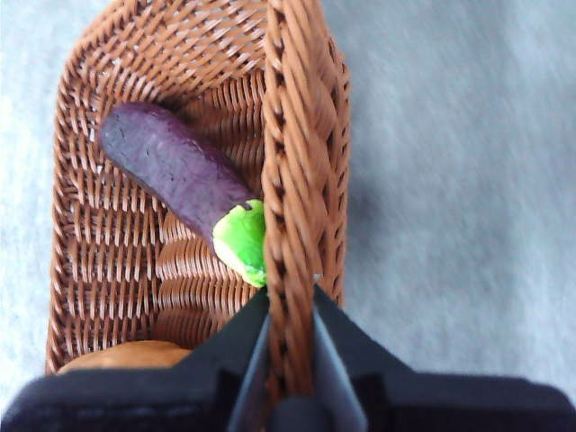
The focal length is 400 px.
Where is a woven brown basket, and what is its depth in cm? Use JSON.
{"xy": [250, 71], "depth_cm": 23.6}
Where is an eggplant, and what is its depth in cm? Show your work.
Position in the image: (147, 141)
Opposite edges: (174, 212), (225, 155)
Apparent size = sqrt((225 - 174)^2 + (212 - 155)^2) = 76 px
True size: about 3.9 cm
Distance from the camera = focal length * true size / apparent size = 400 * 3.9 / 76 = 20.5 cm
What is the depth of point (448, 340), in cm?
18.8
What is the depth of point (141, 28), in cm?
22.3
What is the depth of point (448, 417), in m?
0.06
